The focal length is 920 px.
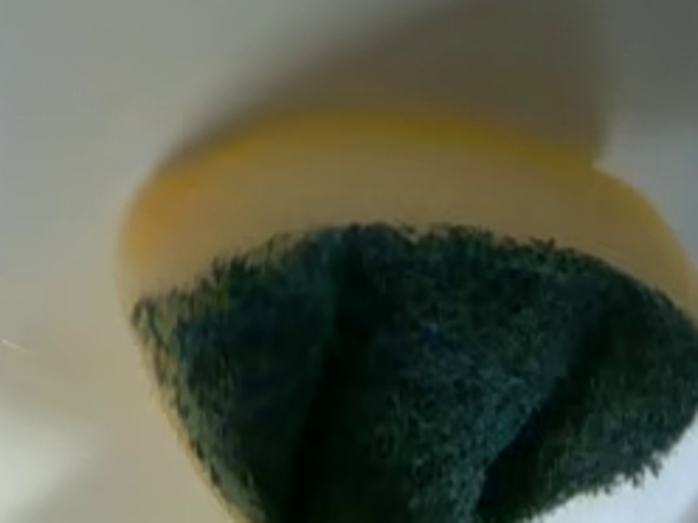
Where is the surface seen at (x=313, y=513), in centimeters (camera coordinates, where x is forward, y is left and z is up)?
(7.4, 0.3, -2.0)

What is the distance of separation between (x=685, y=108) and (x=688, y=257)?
1.9 centimetres

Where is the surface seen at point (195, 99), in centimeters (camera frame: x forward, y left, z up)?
(8.8, 1.5, 1.6)

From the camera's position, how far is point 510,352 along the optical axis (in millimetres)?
74

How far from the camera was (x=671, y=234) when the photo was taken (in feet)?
0.352

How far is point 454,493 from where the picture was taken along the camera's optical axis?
0.074 meters

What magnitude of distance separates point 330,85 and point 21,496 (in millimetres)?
58

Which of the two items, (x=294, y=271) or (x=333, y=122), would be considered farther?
(x=333, y=122)

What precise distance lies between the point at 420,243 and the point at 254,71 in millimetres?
29

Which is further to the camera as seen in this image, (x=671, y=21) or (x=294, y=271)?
(x=671, y=21)

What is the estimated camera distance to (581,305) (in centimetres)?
7.4

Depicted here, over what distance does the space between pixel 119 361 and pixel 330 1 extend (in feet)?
0.144

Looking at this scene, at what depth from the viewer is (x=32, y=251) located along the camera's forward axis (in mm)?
92

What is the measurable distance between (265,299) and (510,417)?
23 millimetres

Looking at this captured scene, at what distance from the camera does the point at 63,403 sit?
100mm

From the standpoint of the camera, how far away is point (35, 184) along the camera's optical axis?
89 mm

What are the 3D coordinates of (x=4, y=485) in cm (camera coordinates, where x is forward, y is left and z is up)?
(10.3, 3.8, -2.5)

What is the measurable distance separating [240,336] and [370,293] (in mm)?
10

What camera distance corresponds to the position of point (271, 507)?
0.074 m

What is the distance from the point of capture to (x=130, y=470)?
106 millimetres
